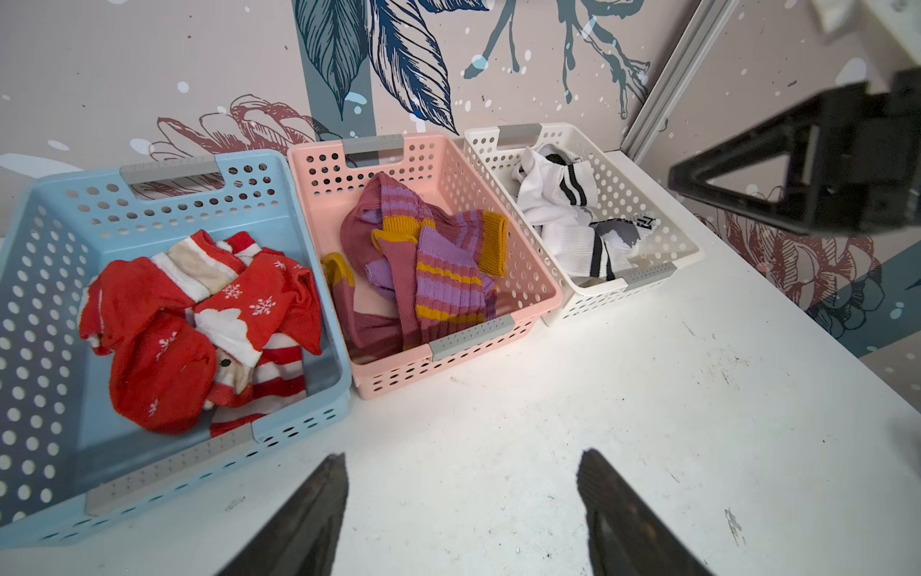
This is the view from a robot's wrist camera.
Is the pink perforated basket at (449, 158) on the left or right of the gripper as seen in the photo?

Left, as far as I can tell.

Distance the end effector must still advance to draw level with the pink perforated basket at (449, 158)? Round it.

About 0.42 meters, forward only.

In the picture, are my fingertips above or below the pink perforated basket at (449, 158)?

The fingertips appear below the pink perforated basket at (449, 158) in the picture.

